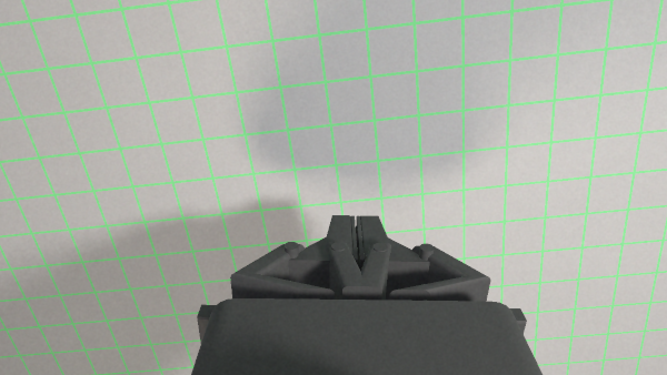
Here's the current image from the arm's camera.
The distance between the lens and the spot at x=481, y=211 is 23 cm.
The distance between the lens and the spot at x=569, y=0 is 19 cm.
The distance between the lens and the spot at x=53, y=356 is 28 cm.
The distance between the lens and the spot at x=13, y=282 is 26 cm.
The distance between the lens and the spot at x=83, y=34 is 20 cm.
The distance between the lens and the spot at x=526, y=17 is 20 cm.
